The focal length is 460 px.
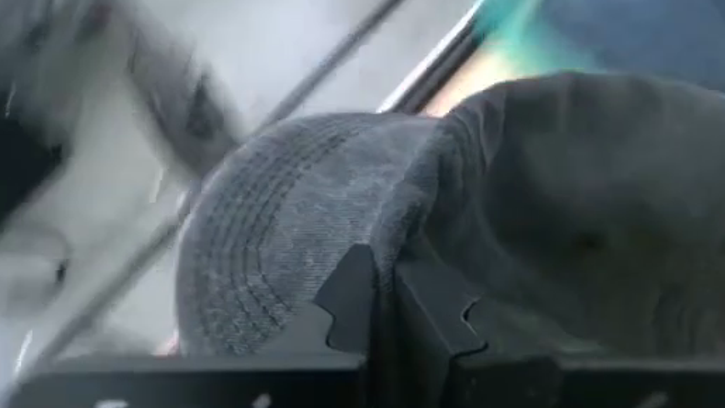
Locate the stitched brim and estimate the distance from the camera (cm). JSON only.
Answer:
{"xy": [266, 242], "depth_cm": 12.8}

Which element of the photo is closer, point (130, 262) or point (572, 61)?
point (572, 61)

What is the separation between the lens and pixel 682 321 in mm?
168

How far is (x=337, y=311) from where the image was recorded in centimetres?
7.2

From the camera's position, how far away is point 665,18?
327 mm

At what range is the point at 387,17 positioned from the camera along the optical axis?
6.660 feet

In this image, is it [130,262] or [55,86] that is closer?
[130,262]

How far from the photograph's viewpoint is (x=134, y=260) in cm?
166.2

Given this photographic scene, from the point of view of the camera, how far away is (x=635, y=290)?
16.6 cm

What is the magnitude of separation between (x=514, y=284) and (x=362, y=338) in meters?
0.100

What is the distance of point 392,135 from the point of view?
0.142 meters

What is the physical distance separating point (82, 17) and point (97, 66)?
35.6 cm

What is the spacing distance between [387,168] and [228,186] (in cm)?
5.1

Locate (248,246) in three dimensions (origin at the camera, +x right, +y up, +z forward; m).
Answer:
(-0.033, -0.012, 0.129)

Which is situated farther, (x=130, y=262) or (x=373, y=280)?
(x=130, y=262)

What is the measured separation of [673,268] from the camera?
0.547ft

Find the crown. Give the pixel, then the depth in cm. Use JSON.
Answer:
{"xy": [590, 200], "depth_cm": 15.7}

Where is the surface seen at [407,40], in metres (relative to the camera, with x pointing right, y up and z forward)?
(0.187, 0.692, 1.912)

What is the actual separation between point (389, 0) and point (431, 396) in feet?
7.380
